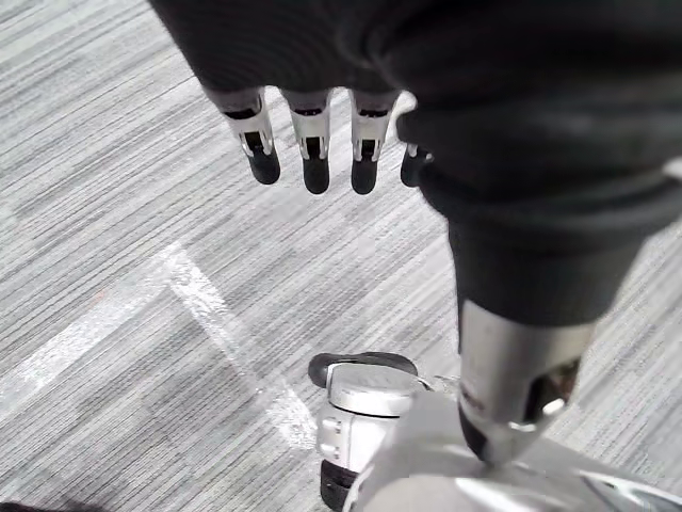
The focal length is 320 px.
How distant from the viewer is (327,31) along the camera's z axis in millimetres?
64

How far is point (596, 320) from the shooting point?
0.06m

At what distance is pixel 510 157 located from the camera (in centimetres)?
4.9

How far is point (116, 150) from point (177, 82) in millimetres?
193

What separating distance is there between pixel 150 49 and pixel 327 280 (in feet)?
2.05

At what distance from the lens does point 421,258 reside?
2.062 feet

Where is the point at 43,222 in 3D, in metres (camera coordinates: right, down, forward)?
(-0.556, -0.077, 0.582)

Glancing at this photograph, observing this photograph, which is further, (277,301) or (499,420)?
(277,301)

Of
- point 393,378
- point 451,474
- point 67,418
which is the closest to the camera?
point 451,474

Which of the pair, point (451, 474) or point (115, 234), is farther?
point (115, 234)

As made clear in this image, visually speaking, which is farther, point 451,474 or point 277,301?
point 277,301

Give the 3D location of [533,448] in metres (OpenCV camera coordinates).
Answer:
(0.093, 0.093, 0.163)

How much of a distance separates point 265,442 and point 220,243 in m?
0.36

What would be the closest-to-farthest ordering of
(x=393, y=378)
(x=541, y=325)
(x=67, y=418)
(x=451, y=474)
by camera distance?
(x=541, y=325) < (x=451, y=474) < (x=393, y=378) < (x=67, y=418)

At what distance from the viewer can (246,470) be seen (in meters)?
0.54

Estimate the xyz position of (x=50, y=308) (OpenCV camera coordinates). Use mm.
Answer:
(-519, 76, 557)

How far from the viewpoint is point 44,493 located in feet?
1.67

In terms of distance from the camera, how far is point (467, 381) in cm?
8.2

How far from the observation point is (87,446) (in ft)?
1.73

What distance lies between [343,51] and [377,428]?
0.27 m

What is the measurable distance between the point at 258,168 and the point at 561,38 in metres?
0.15

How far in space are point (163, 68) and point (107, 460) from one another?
2.457 feet

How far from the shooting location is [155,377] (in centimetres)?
55.1
